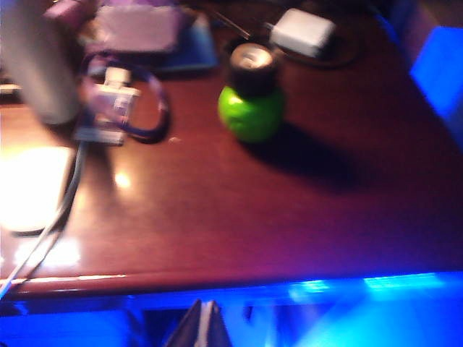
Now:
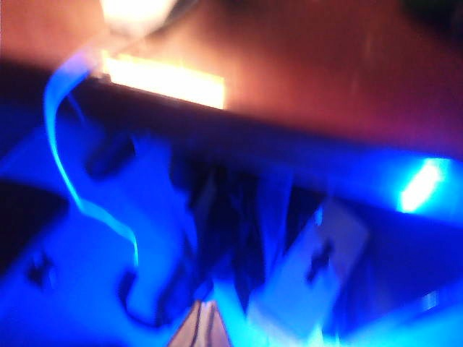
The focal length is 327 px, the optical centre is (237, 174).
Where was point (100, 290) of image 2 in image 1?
out of view
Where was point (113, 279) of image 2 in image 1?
out of view
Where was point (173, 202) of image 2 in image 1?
hidden
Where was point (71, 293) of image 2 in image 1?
out of view
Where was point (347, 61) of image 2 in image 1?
[208, 215]
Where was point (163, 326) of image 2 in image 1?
out of view
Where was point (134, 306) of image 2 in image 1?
out of view
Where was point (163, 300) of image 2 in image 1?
out of view
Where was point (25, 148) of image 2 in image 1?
out of view
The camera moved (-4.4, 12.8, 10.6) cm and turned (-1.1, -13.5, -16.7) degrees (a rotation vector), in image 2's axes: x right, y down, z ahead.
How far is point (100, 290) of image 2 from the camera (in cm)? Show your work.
Same point in image 1: out of view, so can't triangulate
Depth ~ 88.9 cm
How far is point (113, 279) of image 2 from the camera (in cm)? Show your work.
Same point in image 1: out of view, so can't triangulate
Depth ~ 90.7 cm
